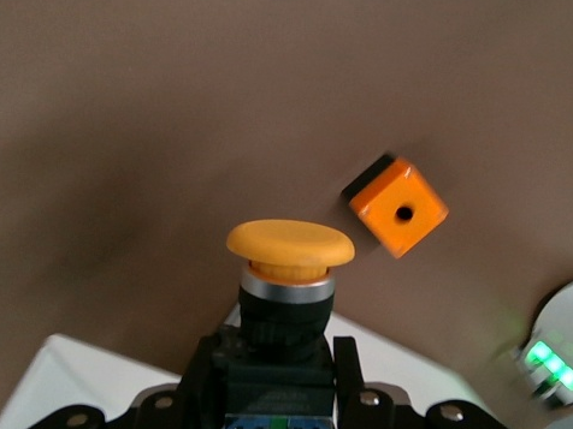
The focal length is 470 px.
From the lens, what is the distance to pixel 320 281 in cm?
15.0

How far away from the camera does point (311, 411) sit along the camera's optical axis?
145mm

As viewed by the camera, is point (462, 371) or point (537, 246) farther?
point (462, 371)

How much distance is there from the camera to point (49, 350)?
1.011ft

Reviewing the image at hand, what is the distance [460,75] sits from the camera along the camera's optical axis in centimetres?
49.7

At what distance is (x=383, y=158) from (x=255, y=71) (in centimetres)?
17.2

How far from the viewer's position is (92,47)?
0.426 metres

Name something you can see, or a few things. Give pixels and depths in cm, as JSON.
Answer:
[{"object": "cube", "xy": [401, 208], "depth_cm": 49.8}]

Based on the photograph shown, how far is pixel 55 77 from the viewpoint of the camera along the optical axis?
16.94 inches

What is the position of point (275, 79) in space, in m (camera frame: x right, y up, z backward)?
(-0.011, 0.136, -0.465)

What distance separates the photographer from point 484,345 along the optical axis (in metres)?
0.665

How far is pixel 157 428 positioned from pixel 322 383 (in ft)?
0.178

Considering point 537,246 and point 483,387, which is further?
point 483,387

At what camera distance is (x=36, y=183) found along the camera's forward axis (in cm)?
46.5

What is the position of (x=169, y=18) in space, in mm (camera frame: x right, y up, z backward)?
(-109, 182, -427)

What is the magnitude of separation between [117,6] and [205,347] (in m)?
0.372

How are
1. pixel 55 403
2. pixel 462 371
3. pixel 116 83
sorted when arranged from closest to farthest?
pixel 55 403 → pixel 116 83 → pixel 462 371

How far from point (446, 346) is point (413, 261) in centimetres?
15.7
